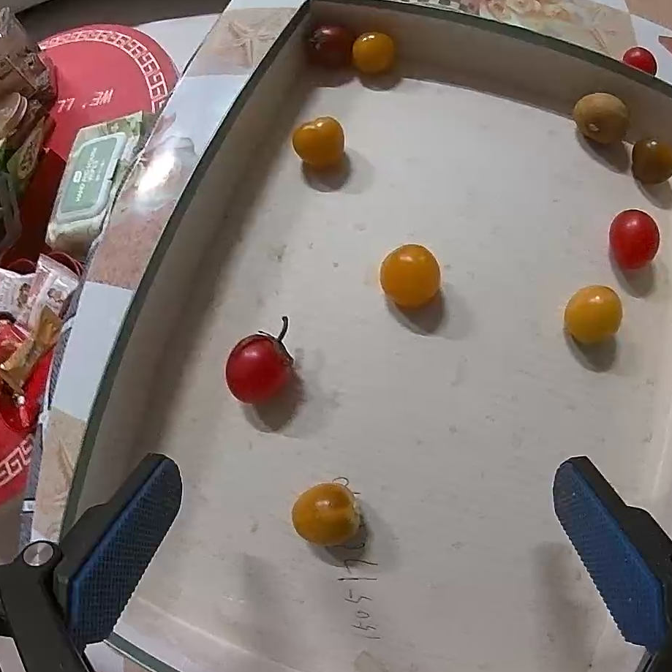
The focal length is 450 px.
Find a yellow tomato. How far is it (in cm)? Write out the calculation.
Position in the image: (412, 279)
Endpoints: (389, 254), (432, 297)
Apparent size = √((432 - 389)² + (297 - 254)²) = 61 px
Real size ≈ 2.1 cm
Distance from the camera = focal length · real size / apparent size = 450 · 2.1 / 61 = 15.5 cm
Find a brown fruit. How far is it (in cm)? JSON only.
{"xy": [602, 117], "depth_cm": 16.5}
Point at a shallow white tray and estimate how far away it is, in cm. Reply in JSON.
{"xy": [464, 639], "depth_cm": 13.3}
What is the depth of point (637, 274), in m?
0.17
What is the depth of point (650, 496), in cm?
14.2
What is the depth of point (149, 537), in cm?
8.5
